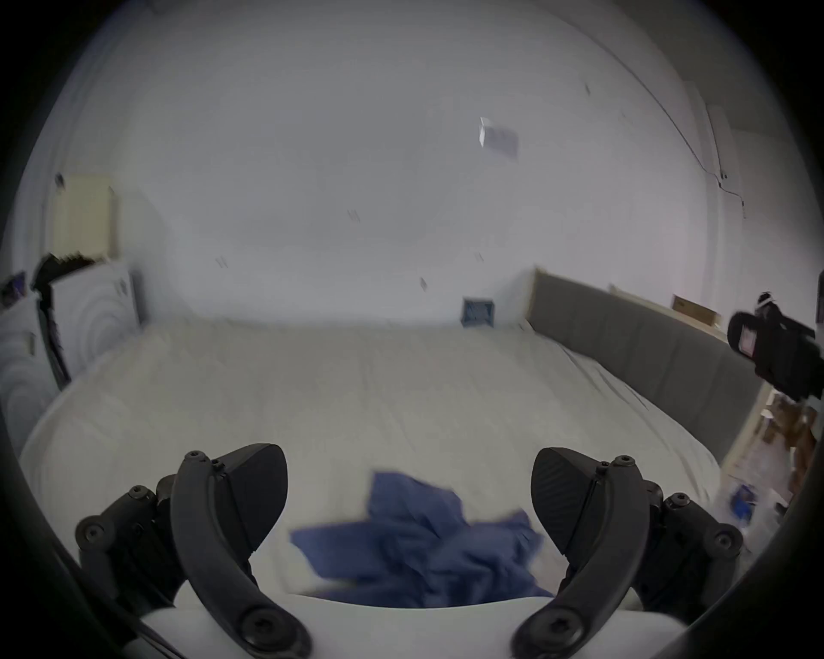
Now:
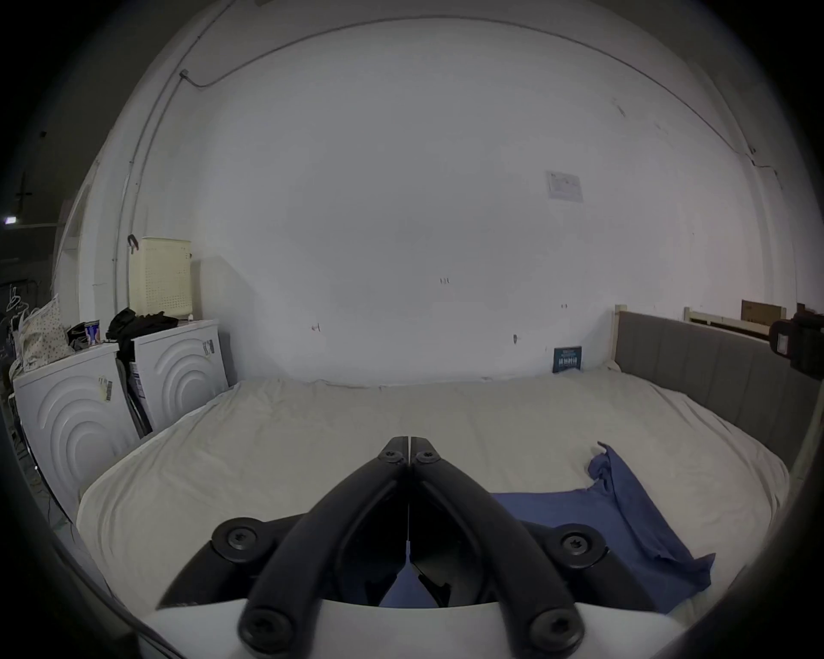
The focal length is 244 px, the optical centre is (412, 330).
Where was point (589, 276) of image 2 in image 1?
[510, 233]
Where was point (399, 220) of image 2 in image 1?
[317, 154]
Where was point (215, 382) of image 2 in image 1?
[125, 323]
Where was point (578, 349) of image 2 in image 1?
[490, 303]
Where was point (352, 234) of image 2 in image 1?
[267, 166]
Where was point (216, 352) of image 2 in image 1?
[128, 292]
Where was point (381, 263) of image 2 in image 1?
[292, 196]
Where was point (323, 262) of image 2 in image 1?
[235, 194]
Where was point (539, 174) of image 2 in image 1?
[475, 127]
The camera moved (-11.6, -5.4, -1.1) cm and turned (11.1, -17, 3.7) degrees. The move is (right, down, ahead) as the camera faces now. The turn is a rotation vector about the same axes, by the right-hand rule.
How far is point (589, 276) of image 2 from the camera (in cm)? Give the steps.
Same point in image 1: (510, 233)
Lens distortion: too large to triangulate
Depth by eye ≈ 104.5 cm
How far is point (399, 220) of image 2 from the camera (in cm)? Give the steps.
Same point in image 1: (317, 154)
Lens distortion: too large to triangulate
Depth by eye ≈ 107.1 cm
